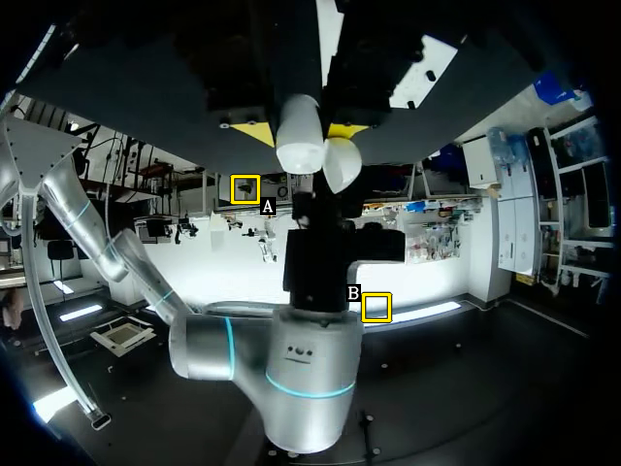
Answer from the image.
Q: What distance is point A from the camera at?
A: approximately 9.8 feet
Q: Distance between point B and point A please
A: approximately 9.3 feet
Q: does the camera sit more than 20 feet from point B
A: no
